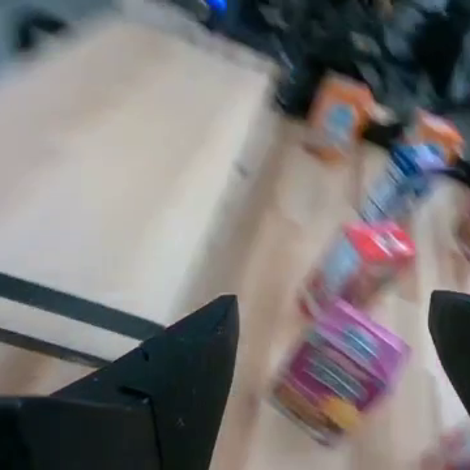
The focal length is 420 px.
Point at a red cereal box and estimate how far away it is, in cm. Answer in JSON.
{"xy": [370, 255], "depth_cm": 38.6}
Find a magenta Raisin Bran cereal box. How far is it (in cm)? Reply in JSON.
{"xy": [337, 377], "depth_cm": 31.6}
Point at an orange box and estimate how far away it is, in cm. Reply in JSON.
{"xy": [340, 112], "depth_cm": 69.5}
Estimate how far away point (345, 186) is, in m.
0.655
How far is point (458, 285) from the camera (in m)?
0.595
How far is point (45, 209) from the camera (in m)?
0.245
